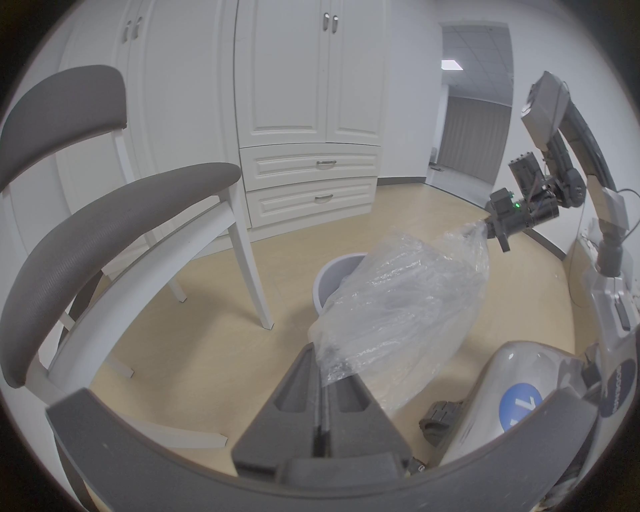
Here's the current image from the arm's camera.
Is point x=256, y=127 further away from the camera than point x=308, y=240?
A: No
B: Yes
A
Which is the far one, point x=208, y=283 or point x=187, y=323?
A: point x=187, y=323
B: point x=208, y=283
B
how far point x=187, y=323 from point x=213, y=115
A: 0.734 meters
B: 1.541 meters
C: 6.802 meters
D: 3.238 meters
A
